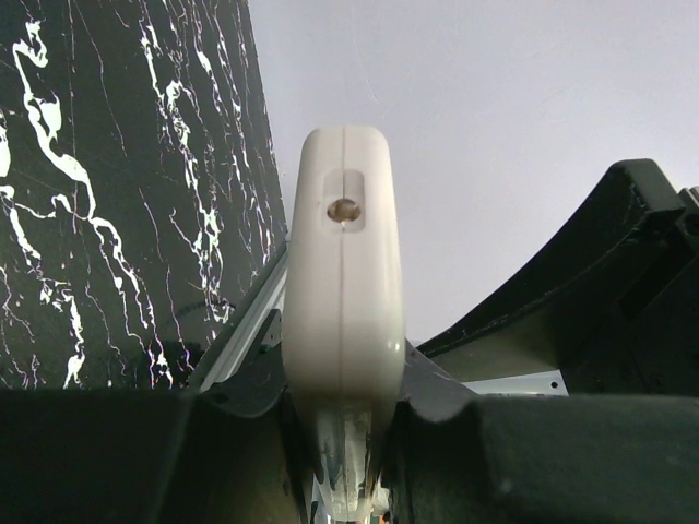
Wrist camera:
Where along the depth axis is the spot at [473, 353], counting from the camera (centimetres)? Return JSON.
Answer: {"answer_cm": 16.0}
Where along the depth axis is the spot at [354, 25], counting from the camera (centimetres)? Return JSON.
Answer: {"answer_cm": 58.9}
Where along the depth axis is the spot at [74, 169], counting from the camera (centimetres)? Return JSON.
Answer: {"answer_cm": 23.0}
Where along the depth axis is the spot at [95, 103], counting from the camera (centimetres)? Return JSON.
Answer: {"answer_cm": 25.0}
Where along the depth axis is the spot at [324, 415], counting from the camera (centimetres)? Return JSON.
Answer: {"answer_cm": 6.6}
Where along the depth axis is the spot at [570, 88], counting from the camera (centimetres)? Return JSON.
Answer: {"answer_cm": 60.0}
